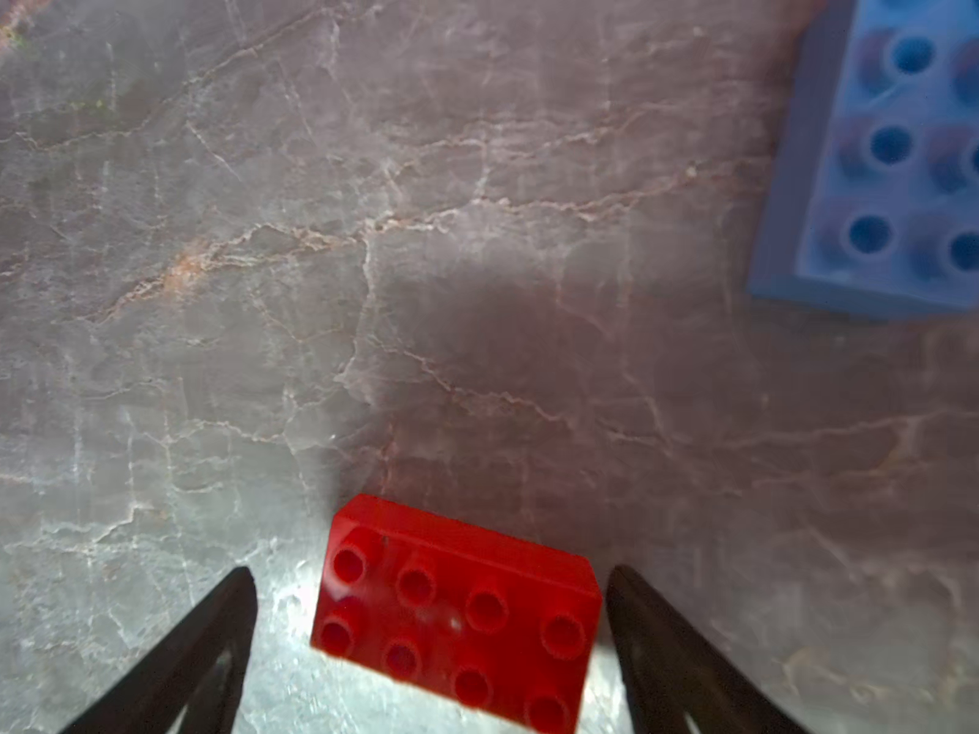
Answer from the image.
If this photo were flipped top-to-bottom, would the red lego brick at (468, 610) be to the right or left of the blue brick at (897, 166)?
left

If the red lego brick at (468, 610) were pushed sideways until it fit snugly against the blue brick at (897, 166), which way would it travel in the photo, right or left?
right

